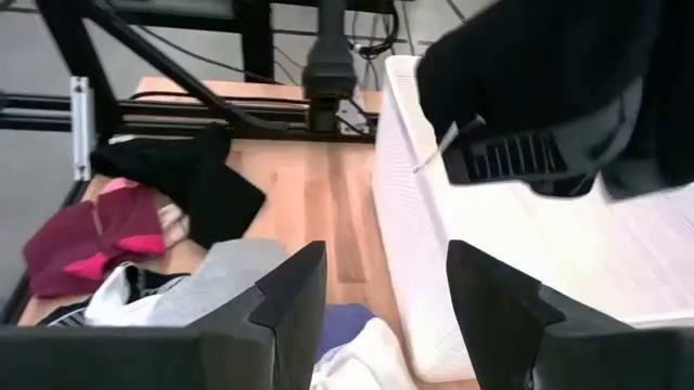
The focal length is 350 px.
Pixel (209, 216) is more remote from the camera than the grey garment @ (217, 283) by 0.125 m.
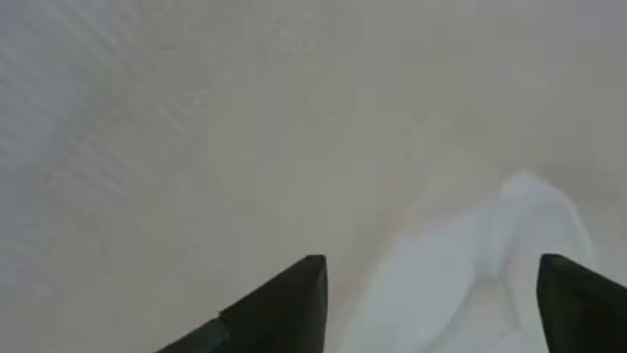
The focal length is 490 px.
Pixel (74, 190) is more remote from the camera than pixel (463, 303) by 0.041 m.
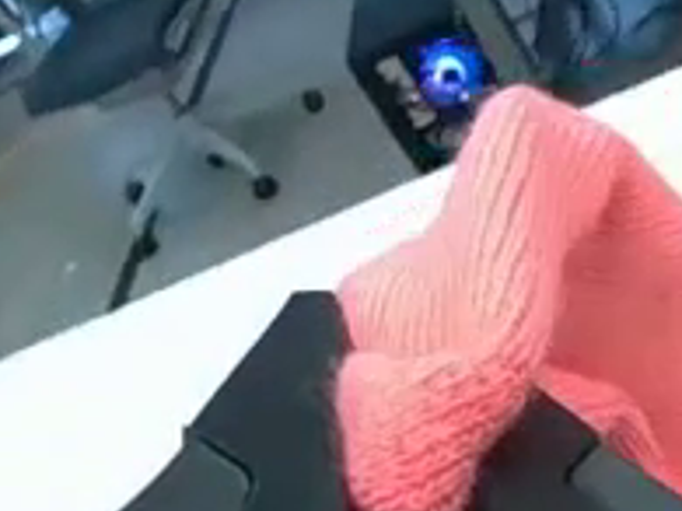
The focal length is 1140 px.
Pixel (159, 267) is more remote from the camera than pixel (652, 348) by 2.842 m.
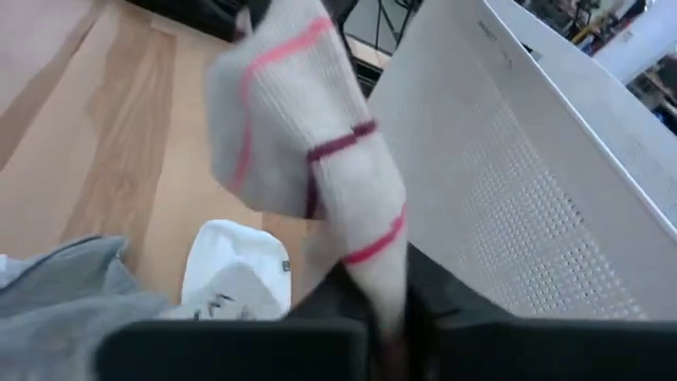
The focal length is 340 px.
Pixel (366, 92) is more remote from the camera than the striped sock @ (307, 138) by 0.448 m.
